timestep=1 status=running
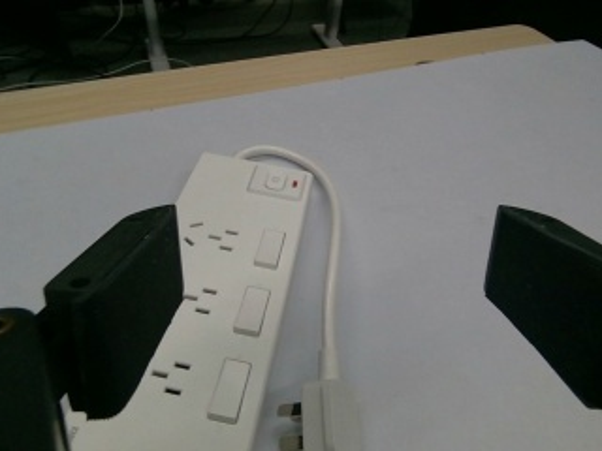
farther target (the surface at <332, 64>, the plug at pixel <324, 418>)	the surface at <332, 64>
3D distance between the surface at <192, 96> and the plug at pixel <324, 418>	35.3 cm
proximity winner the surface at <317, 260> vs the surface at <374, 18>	the surface at <317, 260>
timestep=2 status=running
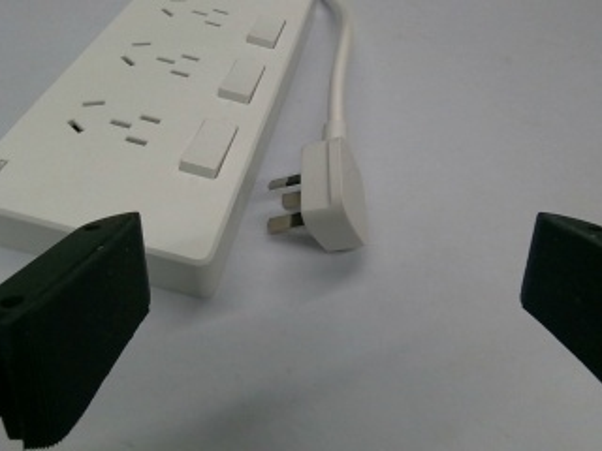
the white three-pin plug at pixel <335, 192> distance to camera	14.1 cm
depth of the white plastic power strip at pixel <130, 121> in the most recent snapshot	15.8 cm
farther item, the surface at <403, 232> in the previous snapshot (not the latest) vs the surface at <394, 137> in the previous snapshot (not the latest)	the surface at <394, 137> in the previous snapshot (not the latest)
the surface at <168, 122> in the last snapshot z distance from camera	16.0 cm
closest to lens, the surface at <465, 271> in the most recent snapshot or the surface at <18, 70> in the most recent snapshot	the surface at <465, 271> in the most recent snapshot
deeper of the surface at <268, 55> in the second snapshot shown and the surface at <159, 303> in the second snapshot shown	the surface at <268, 55> in the second snapshot shown
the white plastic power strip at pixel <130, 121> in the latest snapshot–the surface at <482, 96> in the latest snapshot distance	20.0 cm
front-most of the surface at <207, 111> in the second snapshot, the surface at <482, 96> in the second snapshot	the surface at <207, 111> in the second snapshot
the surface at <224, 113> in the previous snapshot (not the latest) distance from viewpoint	38.0 cm
